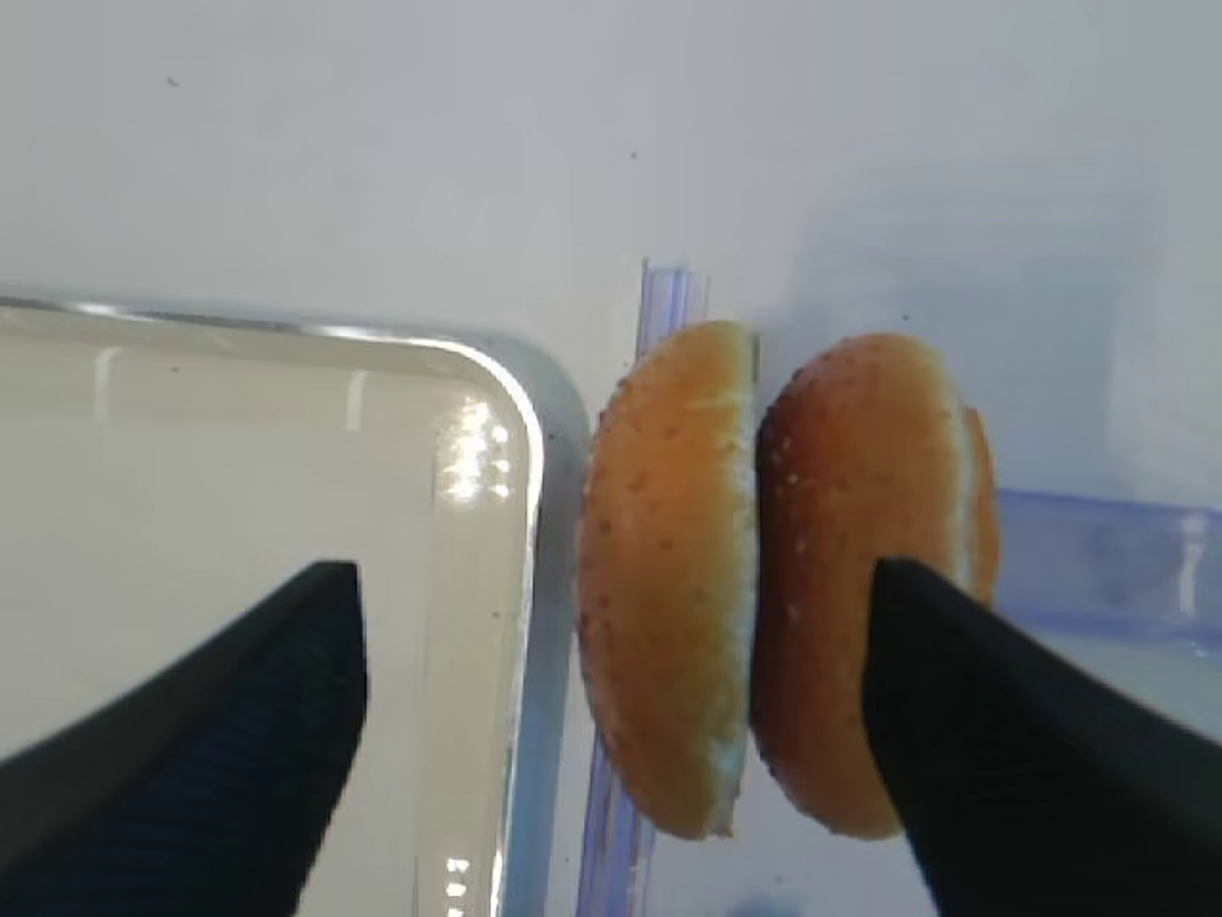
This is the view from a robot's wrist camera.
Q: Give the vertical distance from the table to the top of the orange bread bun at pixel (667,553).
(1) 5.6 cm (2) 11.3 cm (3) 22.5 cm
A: (2)
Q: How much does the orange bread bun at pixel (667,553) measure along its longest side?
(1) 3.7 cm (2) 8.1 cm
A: (2)
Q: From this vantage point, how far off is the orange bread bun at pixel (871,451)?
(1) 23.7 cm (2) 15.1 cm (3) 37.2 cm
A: (2)
